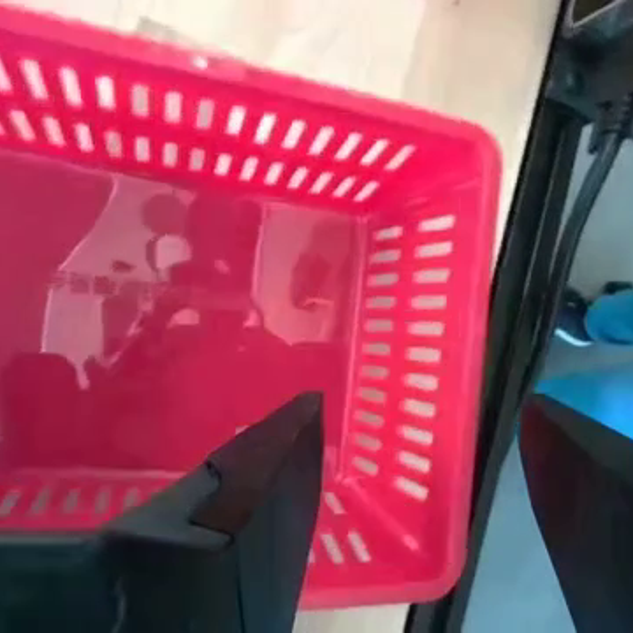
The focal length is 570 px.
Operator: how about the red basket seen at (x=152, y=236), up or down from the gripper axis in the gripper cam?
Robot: up
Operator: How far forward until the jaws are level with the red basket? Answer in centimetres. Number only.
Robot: 6.6
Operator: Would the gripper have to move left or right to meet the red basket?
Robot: left
